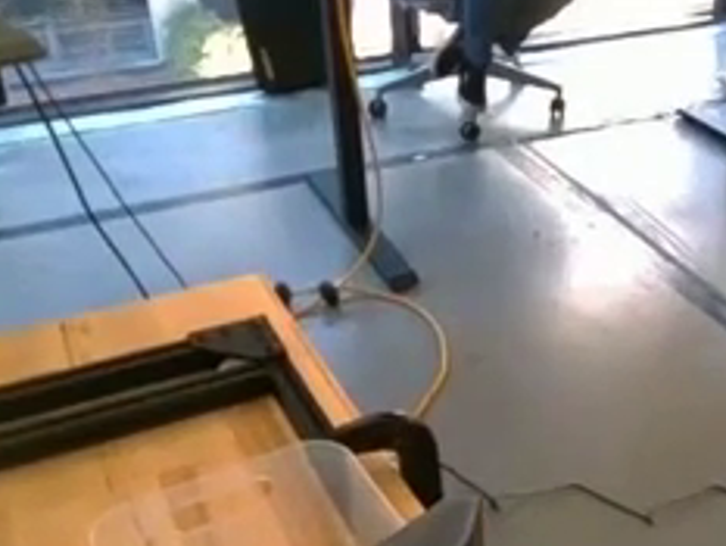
The camera sees the surface at 194,266 at a depth of 2.8 m.
Ranking the surface at 434,491 and the surface at 126,26 by depth, the farther comes out as the surface at 126,26.
From where the picture was taken, the surface at 310,1 is about 3.7 m away.
For the surface at 191,67 versus the surface at 375,294, closer to the camera is the surface at 375,294.
The z-distance from the camera to the surface at 113,263 is 2.9 m.
Between the surface at 191,67 and the surface at 375,294, the distance is 1.7 m.
